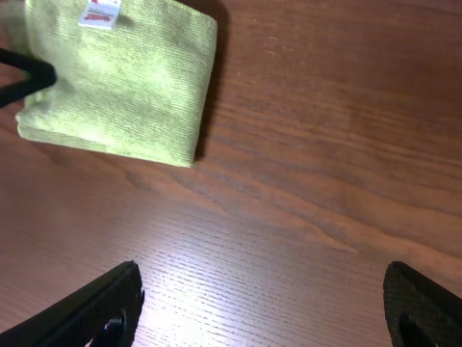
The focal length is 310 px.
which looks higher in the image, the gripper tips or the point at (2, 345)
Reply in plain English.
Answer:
The gripper tips are higher in the image.
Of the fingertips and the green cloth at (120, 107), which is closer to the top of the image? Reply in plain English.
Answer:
The green cloth at (120, 107) is closer to the top edge than the fingertips.
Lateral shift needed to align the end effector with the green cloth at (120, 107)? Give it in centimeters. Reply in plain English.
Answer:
The side-to-side move that centers the gripper on the green cloth at (120, 107) is 11.1 cm to the left.
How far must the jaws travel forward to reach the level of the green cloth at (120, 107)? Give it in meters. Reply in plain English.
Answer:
The fingertips would come level with the green cloth at (120, 107) after a forward move of 0.176 m.
